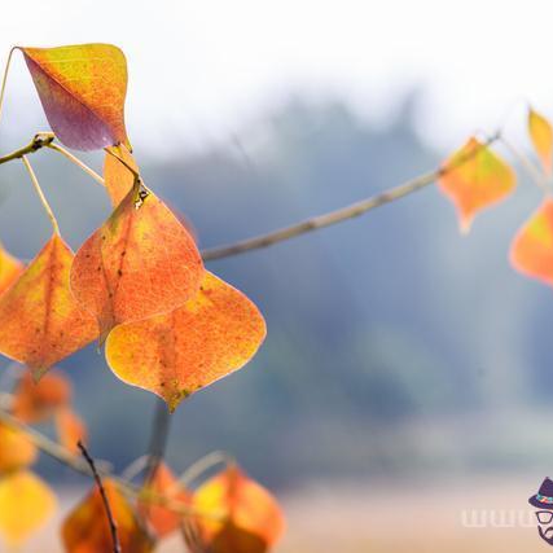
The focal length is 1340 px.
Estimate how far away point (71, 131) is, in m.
0.391
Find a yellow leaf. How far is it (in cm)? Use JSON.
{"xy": [17, 505], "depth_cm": 76.4}
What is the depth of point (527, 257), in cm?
60.6
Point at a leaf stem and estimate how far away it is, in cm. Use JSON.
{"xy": [0, 105], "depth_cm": 42.6}
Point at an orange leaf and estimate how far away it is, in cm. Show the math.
Location: (188, 343)
Opposite edges: (114, 373), (260, 314)
Size in pixels = sqrt((260 - 114)^2 + (373 - 314)^2) = 157 px
Physical size ≈ 4.9 cm
Distance from the camera = focal length * physical size / size in pixels = 1340 * 4.9 / 157 = 41.8 cm
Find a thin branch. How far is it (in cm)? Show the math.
Location: (330, 216)
Opposite edges: (209, 260), (499, 139)
Size in pixels = sqrt((499 - 209)^2 + (260 - 139)^2) = 314 px
Physical size ≈ 13.5 cm
Distance from the camera = focal length * physical size / size in pixels = 1340 * 13.5 / 314 = 57.6 cm
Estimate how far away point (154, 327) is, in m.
0.415
